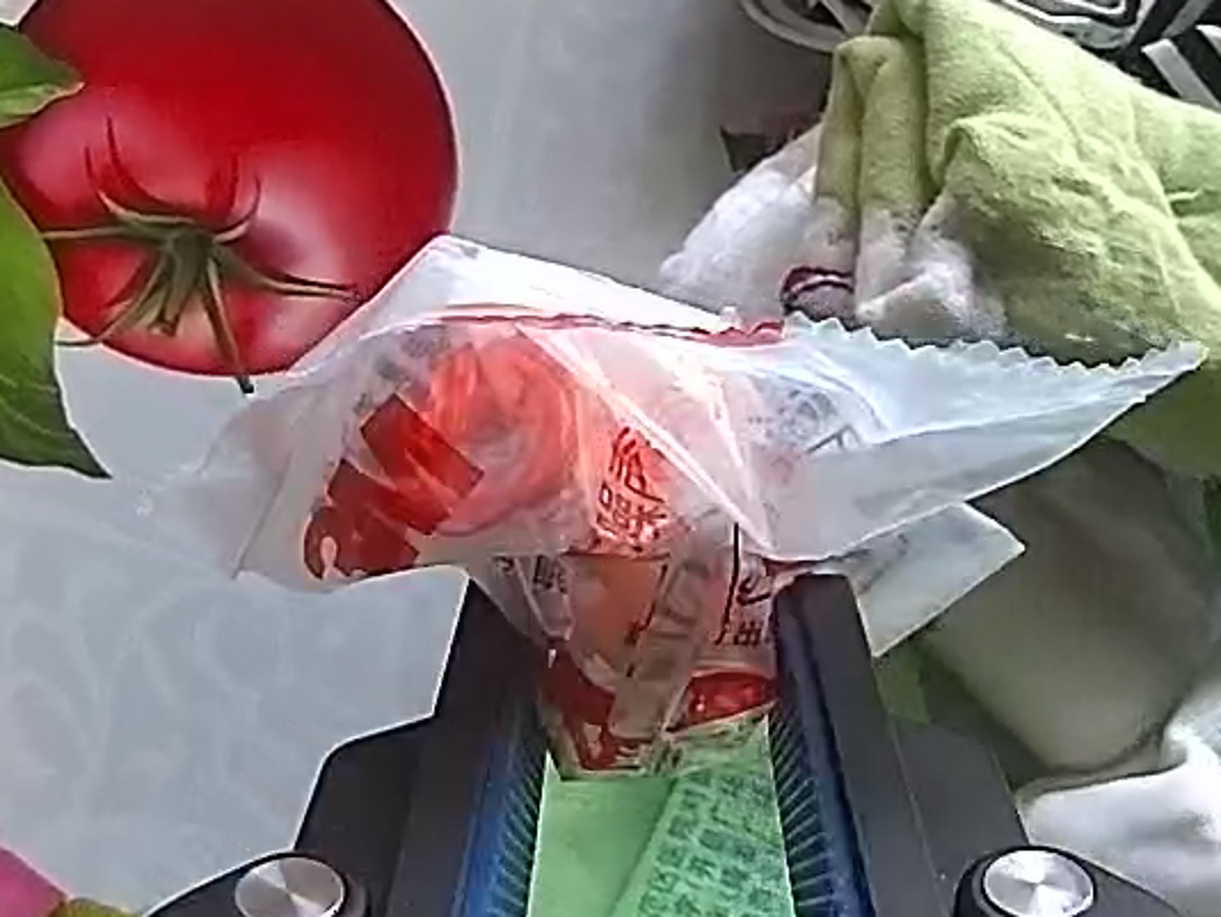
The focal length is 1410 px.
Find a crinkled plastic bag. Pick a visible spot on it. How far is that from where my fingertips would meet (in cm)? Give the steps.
Where the fingertips would meet: at (640, 630), depth: about 13.1 cm
Crinkled plastic bag: at (620, 458), depth: about 11.2 cm
Ahead = object depth - fingertip depth = 11.2 - 13.1 = -1.9 cm
Right of the fingertips: about -0.2 cm
Down from the fingertips: about -1.9 cm
Distance = sqrt(ahead^2 + right^2 + down^2) = sqrt((-1.9)^2 + (-0.2)^2 + (-1.9)^2) = 2.7 cm
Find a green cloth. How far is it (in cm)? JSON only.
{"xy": [1014, 188], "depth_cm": 16.9}
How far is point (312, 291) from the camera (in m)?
0.194
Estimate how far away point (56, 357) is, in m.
0.177
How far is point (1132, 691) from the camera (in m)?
0.203
